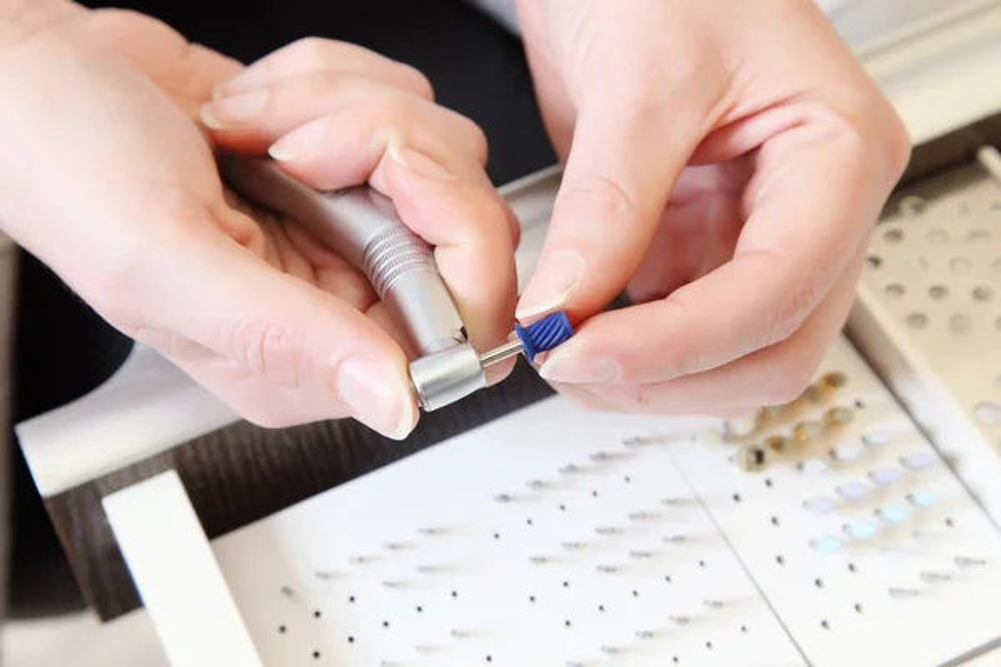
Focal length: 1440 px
Looking at the spot at (366,371) and the spot at (816,476), the camera sits closer to the spot at (366,371).
The metal handpiece at (392,277) has a depth from the camera of 27.3 centimeters.
Measured from the camera, the spot at (786,284) is 27.0 centimeters away.
Looking through the camera, the spot at (482,514) is about 29.8 centimeters away.
The vector from the spot at (786,284) to the metal handpiece at (392,277) has a length of 7.4 centimeters.
